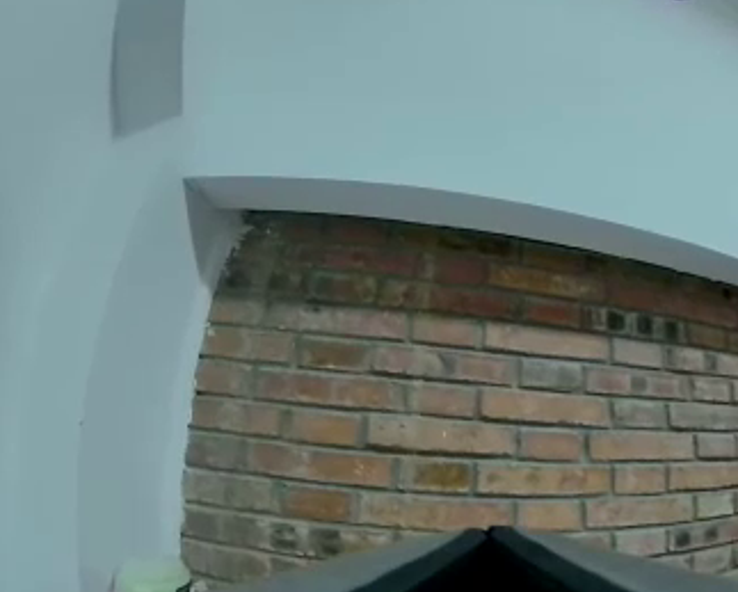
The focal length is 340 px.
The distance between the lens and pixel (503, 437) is 47.7 cm.
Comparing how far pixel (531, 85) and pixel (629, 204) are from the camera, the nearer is pixel (629, 204).
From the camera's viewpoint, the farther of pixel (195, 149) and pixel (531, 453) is pixel (195, 149).
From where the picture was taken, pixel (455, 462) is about 47.3 cm away.
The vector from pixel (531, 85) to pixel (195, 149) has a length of 58.5 cm.
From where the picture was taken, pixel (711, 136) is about 51.7 cm away.
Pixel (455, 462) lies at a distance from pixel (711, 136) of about 90.2 cm.
